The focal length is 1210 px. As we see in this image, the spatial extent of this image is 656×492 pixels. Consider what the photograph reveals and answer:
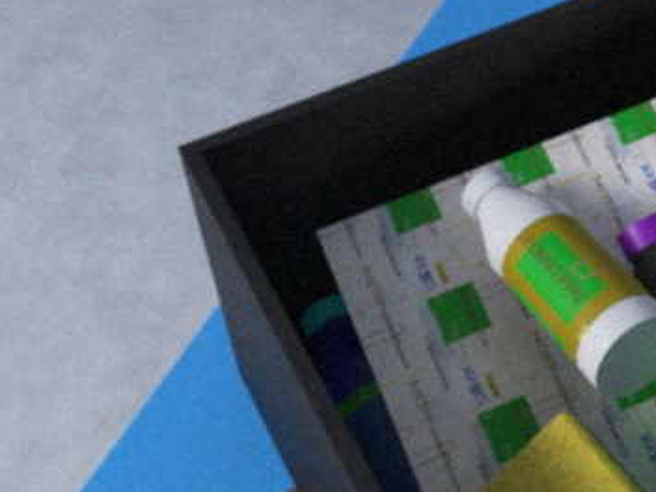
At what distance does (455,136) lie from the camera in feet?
2.212

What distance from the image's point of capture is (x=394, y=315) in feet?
2.063

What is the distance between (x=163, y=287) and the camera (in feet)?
5.820

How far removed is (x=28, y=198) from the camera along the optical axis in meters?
1.888

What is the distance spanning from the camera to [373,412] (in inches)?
25.13

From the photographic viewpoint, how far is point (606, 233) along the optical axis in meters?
0.631

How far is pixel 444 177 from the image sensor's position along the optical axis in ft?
2.295

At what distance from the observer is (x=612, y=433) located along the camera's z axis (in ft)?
1.930
